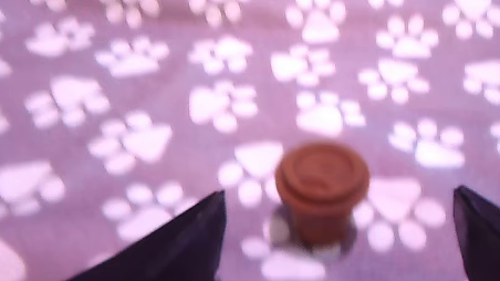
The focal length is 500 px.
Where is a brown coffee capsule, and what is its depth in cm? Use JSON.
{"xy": [322, 178], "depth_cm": 15.9}
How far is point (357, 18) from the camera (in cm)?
27.8
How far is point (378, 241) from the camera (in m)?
0.176
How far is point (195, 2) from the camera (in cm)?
27.6
